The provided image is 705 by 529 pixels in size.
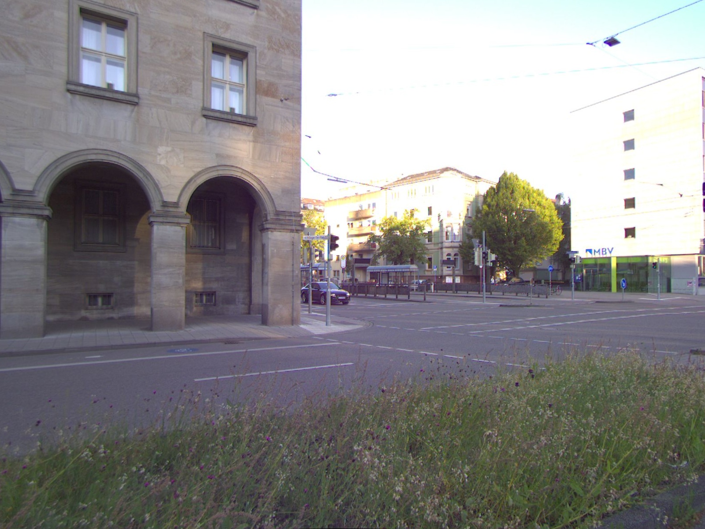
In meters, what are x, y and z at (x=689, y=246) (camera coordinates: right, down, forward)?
(35.32, -1.80, 46.21)

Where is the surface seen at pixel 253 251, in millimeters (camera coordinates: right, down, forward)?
(-4120, -517, 17870)

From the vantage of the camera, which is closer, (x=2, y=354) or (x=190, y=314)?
(x=2, y=354)

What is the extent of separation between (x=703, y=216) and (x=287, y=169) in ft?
168

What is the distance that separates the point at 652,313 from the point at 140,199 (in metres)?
20.8

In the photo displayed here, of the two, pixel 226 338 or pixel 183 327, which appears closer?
pixel 226 338

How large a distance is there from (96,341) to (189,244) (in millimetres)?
6813

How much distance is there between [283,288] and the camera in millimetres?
14973

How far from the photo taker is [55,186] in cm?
1441

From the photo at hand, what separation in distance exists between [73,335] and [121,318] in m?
3.52

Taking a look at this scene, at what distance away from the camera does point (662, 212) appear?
159 feet

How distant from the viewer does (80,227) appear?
49.4ft

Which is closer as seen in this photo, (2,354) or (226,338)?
(2,354)

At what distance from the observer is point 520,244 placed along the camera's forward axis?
5432 centimetres

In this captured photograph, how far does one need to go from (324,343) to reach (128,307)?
8.70 meters

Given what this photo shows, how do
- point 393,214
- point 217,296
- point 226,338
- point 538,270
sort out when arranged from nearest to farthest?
point 226,338 < point 217,296 < point 393,214 < point 538,270

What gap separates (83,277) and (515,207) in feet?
171

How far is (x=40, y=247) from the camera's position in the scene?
450 inches

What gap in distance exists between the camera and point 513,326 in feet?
48.2

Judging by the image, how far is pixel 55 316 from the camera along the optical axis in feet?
47.1

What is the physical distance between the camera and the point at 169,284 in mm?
13063

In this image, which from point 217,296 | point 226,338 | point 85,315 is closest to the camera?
point 226,338

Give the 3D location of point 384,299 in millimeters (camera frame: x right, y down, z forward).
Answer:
(2260, 2320, 30444)
